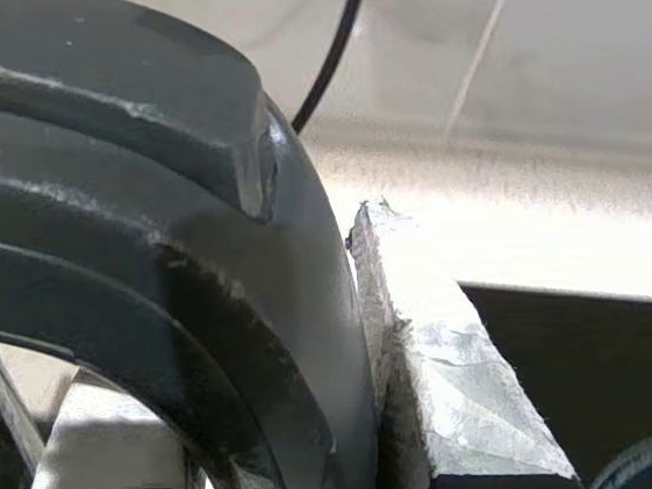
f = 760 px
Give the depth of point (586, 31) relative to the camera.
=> 382 mm
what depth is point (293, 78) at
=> 387 mm
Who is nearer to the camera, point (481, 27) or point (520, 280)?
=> point (481, 27)
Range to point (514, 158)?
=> 443 mm
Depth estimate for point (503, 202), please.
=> 463 mm
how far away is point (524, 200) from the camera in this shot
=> 464 mm
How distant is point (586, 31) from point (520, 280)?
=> 140 mm
